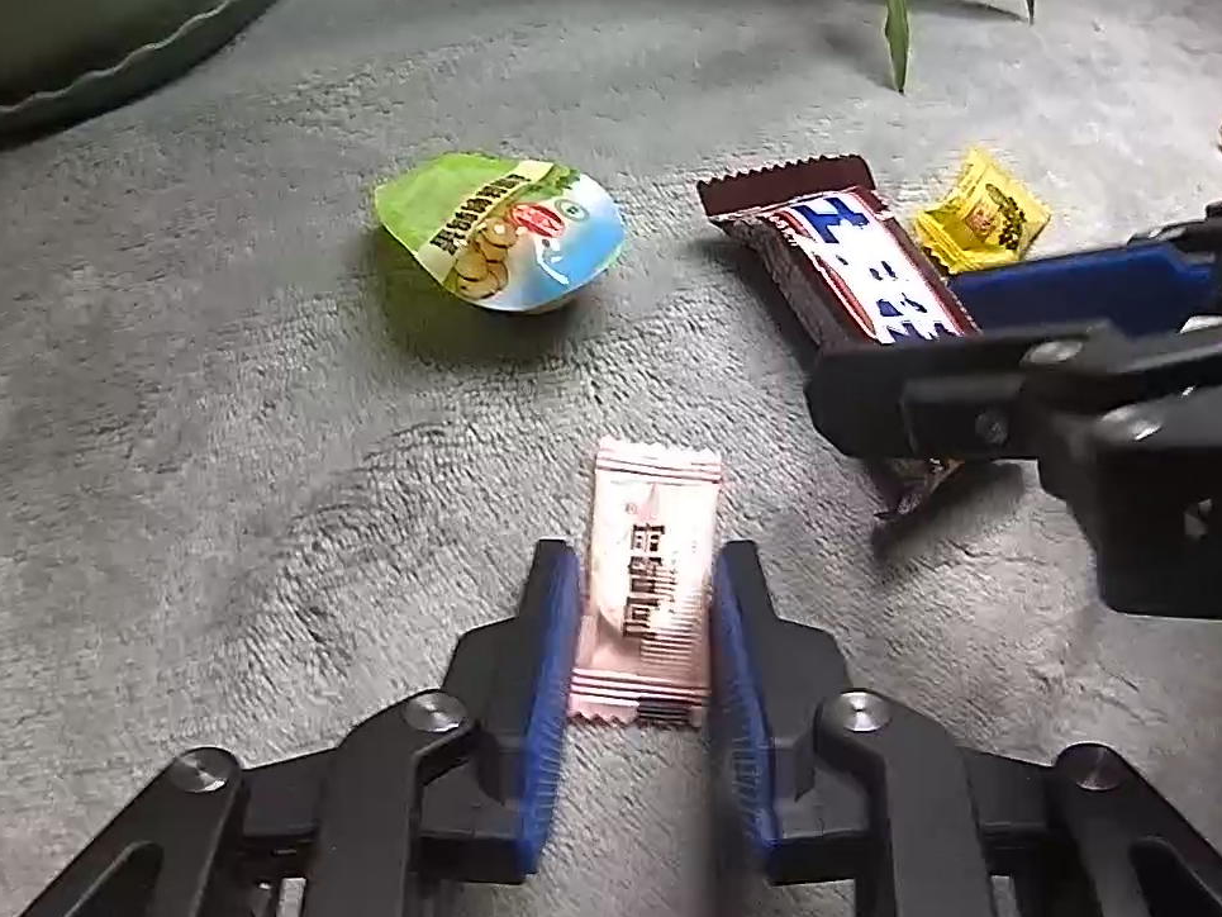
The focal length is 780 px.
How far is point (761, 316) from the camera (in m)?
0.159
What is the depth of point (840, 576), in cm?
13.3
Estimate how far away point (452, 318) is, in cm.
14.9
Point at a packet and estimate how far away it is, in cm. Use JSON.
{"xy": [509, 232], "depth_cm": 13.7}
